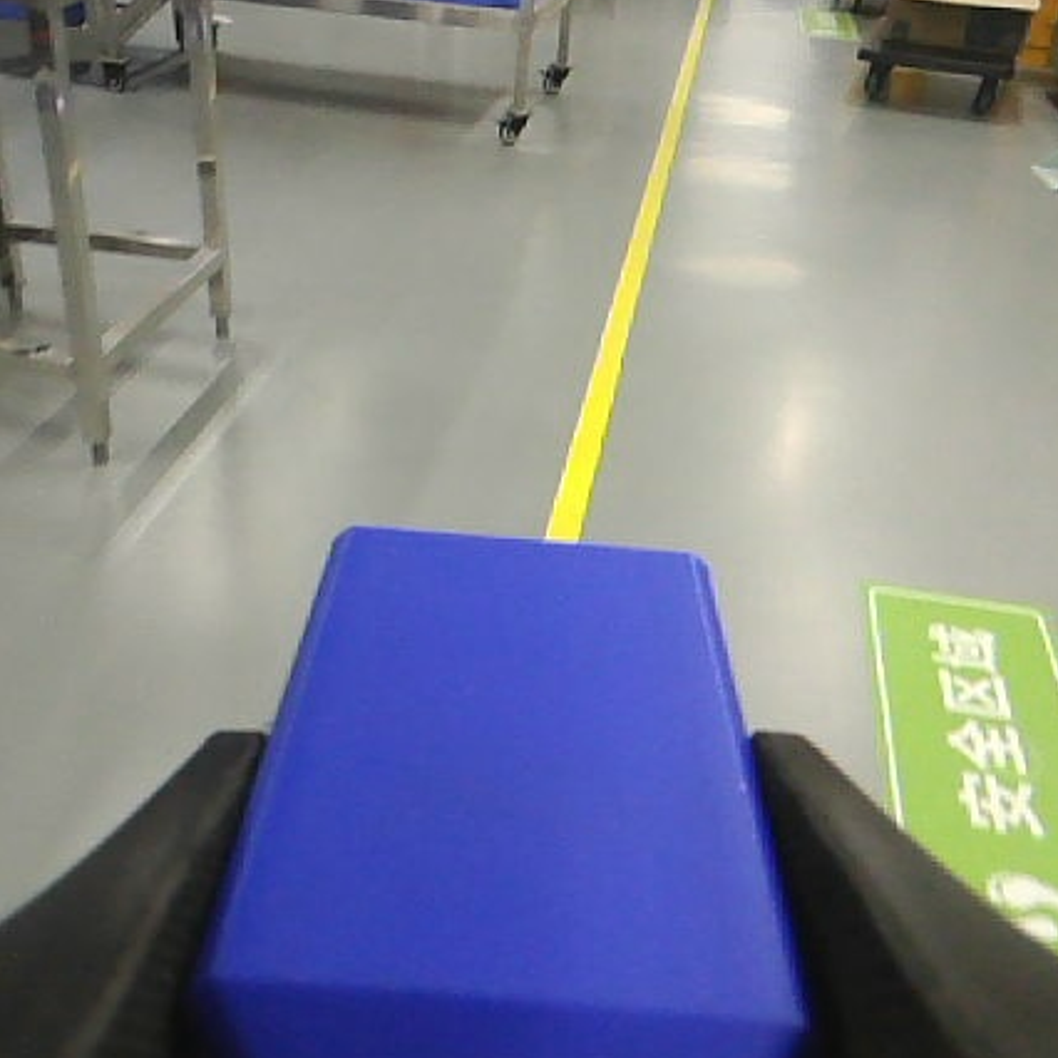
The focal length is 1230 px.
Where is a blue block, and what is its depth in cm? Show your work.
Location: (500, 930)
Opposite edges: (247, 828), (774, 869)
Apparent span = sqrt((774 - 247)^2 + (869 - 828)^2) = 529 px
True span ≈ 4.5 cm
Depth = focal length * true span / apparent span = 1230 * 4.5 / 529 = 10.5 cm
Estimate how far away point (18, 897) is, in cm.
134.0
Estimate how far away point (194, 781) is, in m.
0.11
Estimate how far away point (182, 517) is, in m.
1.99
